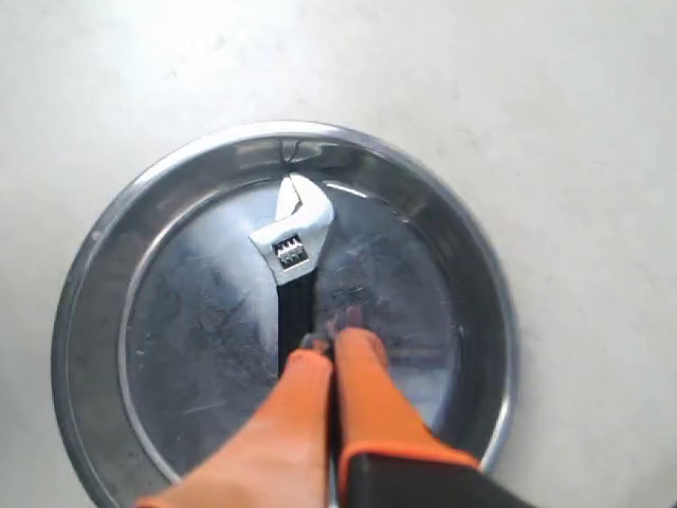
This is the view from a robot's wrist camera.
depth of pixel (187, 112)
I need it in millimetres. 301 millimetres
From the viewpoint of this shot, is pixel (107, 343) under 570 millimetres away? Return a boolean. true
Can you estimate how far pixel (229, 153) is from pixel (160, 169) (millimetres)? 35 millimetres
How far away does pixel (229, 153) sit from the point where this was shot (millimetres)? 271 millimetres
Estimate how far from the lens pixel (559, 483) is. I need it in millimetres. 281 millimetres
